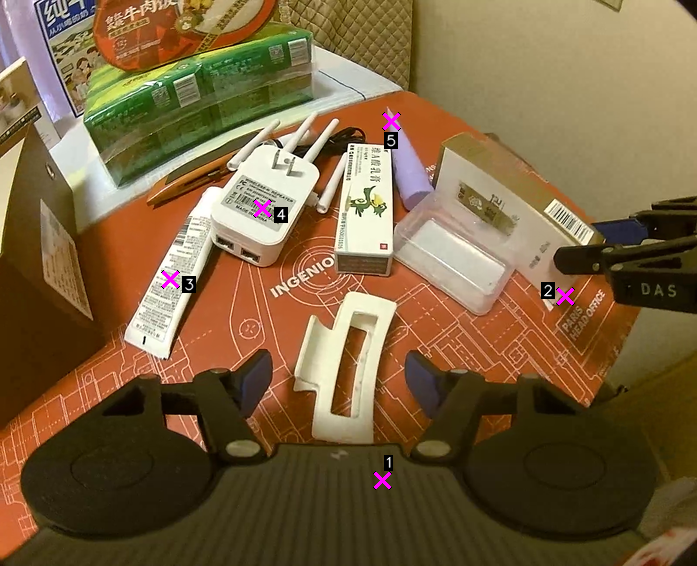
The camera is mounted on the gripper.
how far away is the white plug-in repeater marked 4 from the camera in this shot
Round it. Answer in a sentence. From where the picture was taken, the white plug-in repeater marked 4 is about 22 cm away.
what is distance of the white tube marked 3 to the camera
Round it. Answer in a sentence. The white tube marked 3 lies at roughly 22 cm from the camera.
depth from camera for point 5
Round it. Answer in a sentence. Point 5 appears at a camera distance of 28 cm.
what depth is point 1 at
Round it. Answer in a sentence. Relative to the camera, point 1 sits at a depth of 5 cm.
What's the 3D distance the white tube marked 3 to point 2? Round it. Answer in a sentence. Point 2 lies at a distance from the white tube marked 3 of about 31 cm.
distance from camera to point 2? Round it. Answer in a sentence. Relative to the camera, point 2 sits at a depth of 22 cm.
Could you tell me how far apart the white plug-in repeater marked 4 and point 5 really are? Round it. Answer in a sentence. The distance from the white plug-in repeater marked 4 to point 5 is 15 cm.
